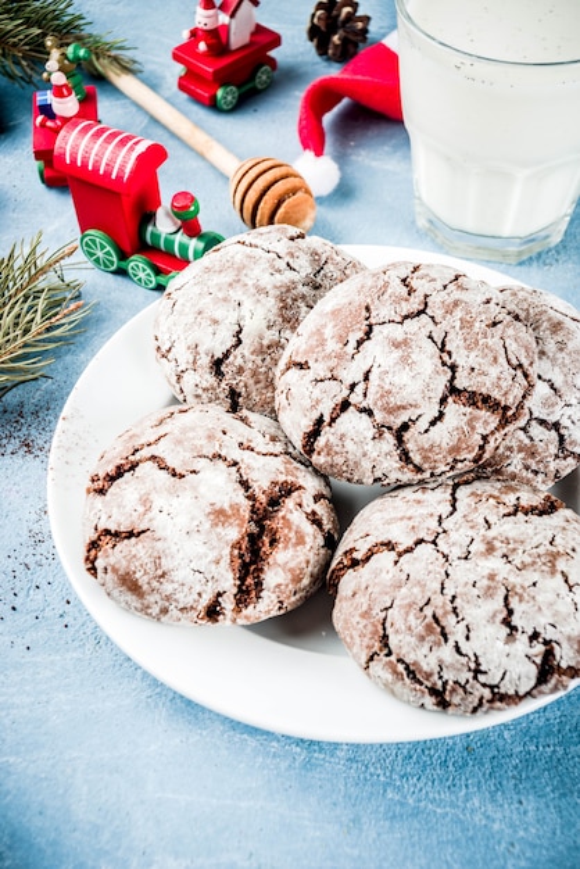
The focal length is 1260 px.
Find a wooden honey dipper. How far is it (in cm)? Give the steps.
Position in the image: (246, 178)
Edge pixels: (107, 70), (312, 222)
Span in the image = √((312 - 107)² + (222 - 70)²) = 255 px
Physical span ≈ 9.9 cm
Depth = focal length · physical span / span in the image = 1260 · 9.9 / 255 = 48.9 cm
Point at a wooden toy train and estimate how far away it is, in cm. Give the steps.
Position in the image: (114, 190)
Edge pixels: (39, 93), (178, 271)
Span in the image = √((178 - 39)² + (271 - 93)²) = 226 px
Physical span ≈ 8.6 cm
Depth = focal length · physical span / span in the image = 1260 · 8.6 / 226 = 47.9 cm
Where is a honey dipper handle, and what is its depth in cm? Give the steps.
Position in the image: (175, 122)
Edge pixels: (107, 70), (235, 170)
Span in the image = √((235 - 107)² + (170 - 70)²) = 162 px
Physical span ≈ 6.9 cm
Depth = focal length · physical span / span in the image = 1260 · 6.9 / 162 = 53.7 cm
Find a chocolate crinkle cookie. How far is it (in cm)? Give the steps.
Position in the image: (404, 376)
Edge pixels: (276, 410), (534, 340)
Span in the image = √((534 - 276)² + (410 - 340)²) = 267 px
Physical span ≈ 7.9 cm
Depth = focal length · physical span / span in the image = 1260 · 7.9 / 267 = 37.3 cm
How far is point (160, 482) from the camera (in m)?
0.374
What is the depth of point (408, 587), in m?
0.358
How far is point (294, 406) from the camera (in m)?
0.379
